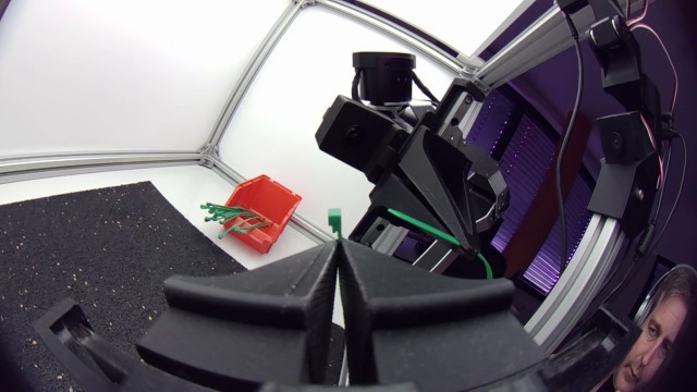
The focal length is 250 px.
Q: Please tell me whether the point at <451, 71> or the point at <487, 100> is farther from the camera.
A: point at <487, 100>
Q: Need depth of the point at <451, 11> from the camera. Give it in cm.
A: 50.4
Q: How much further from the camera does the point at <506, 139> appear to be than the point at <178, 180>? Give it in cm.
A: 152.4
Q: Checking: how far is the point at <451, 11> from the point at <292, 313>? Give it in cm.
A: 73.3
